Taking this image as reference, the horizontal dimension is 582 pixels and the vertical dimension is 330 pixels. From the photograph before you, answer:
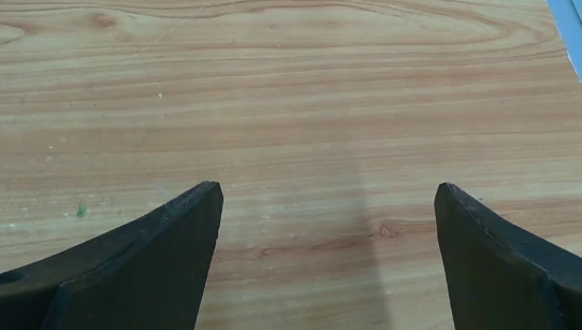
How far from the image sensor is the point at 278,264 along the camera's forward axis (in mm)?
191

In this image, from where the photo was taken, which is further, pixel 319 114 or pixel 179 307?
pixel 319 114

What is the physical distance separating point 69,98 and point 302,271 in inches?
4.73

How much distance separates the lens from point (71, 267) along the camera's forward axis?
0.281ft

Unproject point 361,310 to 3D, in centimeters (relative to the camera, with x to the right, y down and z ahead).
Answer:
(2.9, 5.9, 18.9)

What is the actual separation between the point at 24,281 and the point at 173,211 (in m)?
0.043

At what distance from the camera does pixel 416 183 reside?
21.4 cm

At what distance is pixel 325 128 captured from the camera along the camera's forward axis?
21.6 centimetres

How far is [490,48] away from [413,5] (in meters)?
0.051

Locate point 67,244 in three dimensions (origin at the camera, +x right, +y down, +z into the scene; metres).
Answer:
(-0.081, 0.029, 0.181)

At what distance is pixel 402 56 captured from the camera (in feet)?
0.786

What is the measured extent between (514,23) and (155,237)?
253 mm

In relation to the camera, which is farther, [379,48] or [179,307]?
[379,48]

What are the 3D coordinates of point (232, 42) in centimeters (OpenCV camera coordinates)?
(-2.8, -5.9, 22.4)

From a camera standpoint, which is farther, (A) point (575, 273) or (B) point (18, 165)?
(B) point (18, 165)

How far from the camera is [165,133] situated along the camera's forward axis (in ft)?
0.664

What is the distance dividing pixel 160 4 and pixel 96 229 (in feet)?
0.358

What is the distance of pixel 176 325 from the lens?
0.119m

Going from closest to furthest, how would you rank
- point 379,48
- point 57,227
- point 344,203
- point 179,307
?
point 179,307, point 57,227, point 344,203, point 379,48

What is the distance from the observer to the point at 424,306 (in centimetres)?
19.4

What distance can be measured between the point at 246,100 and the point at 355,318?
0.348 ft

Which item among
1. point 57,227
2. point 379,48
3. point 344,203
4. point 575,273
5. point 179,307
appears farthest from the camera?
point 379,48

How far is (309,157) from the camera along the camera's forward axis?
0.210 meters
